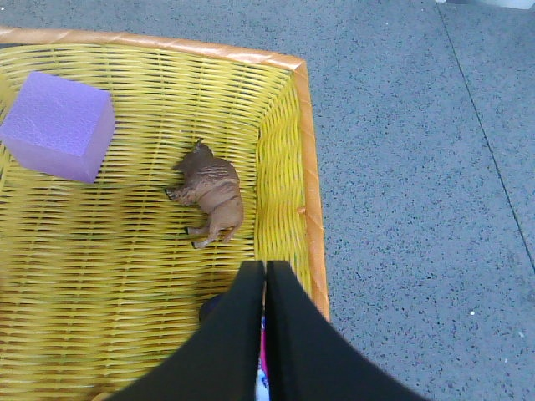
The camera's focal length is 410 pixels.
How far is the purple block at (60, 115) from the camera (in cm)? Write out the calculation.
True span ≈ 7.7 cm
Opposite edges: (43, 171), (72, 81)
Span in pixels = √((72 - 43)² + (171 - 81)²) = 95 px
Distance = focal length · true span / span in pixels = 410 · 7.7 / 95 = 33.2 cm
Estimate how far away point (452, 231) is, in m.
0.40
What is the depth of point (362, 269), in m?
0.37
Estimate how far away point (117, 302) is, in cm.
32.2
